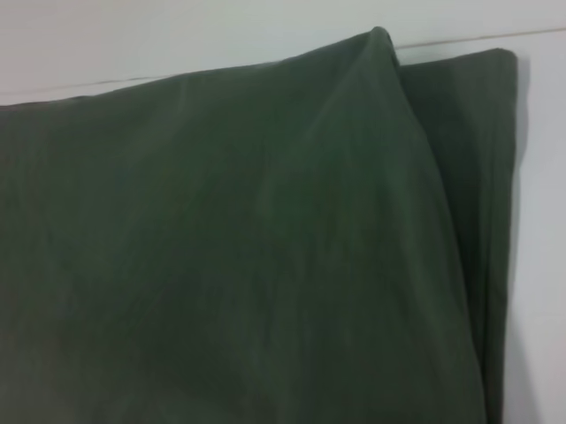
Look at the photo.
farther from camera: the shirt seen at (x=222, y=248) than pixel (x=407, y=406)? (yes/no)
Yes.

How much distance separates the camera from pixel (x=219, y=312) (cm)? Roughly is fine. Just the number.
25

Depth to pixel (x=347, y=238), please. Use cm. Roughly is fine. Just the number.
24

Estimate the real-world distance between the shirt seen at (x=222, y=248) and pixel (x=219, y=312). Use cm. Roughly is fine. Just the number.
3

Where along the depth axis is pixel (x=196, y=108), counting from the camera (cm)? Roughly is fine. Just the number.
32

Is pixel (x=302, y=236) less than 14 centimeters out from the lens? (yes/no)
No.

